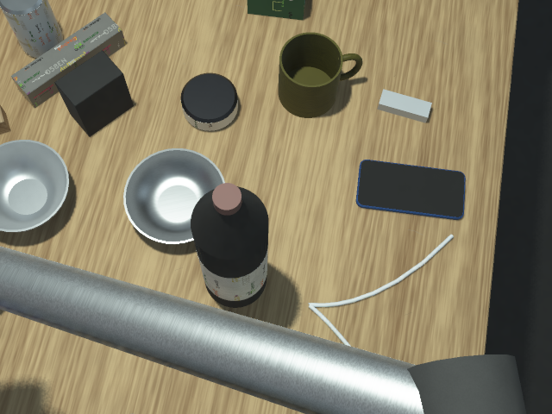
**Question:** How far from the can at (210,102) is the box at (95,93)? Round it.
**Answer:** Roughly 17 centimetres in a straight line.

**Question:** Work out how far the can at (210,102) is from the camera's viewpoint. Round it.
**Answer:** It's 112 centimetres away.

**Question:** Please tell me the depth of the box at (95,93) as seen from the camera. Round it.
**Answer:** It's about 106 centimetres away.

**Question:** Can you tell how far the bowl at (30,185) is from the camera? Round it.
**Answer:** Estimated at 110 centimetres.

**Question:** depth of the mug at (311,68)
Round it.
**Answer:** 118 centimetres from the camera.

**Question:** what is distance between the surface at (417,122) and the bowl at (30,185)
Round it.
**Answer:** I'd say 59 centimetres.

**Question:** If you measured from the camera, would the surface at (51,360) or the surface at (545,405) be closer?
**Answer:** That would be the surface at (51,360).

